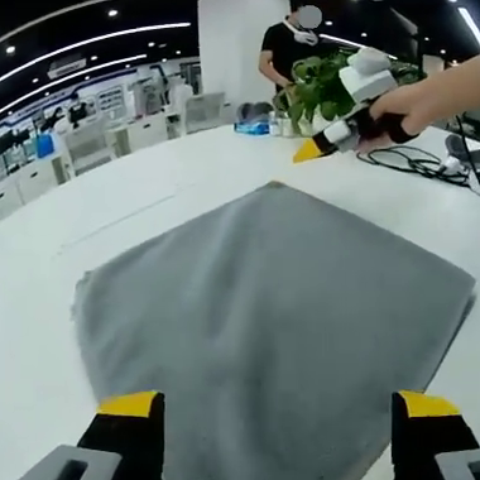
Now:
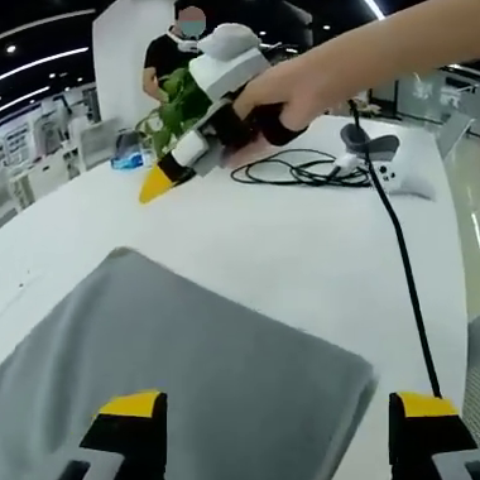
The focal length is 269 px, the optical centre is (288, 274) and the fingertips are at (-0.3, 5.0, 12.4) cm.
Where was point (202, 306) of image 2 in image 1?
[353, 227]
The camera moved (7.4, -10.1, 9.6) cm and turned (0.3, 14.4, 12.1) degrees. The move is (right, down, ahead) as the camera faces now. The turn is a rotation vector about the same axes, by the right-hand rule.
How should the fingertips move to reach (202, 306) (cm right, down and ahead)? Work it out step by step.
Match in image 1: (353, 227)
Lens distortion: small
Corrected for the turn = (353, 227) rotated by (-0.3, -14.4, -12.1) degrees = (274, 224)
Parallax in y = 224 - 306 = -82 px
Pixels from centre = 224 - 274 = -50 px
Depth = (focal length * move down - pixels from centre * move ahead) / parallax = (269 * (-10.1) - (-50) * 9.6) / (-82) = (-2716.9 - (-480)) / (-82) = -2236.9 / (-82) = 27.3 cm
Right of the camera ≈ -9.1 cm
Down from the camera ≈ 3.3 cm
From the fingertips = (right, down, depth) - fingertips = (-9.1, 3.3, 27.3) - (-0.3, 5.0, 12.4) = (-8.8, -1.7, 14.9) cm
If I closed now, would that point be between the fingertips? no
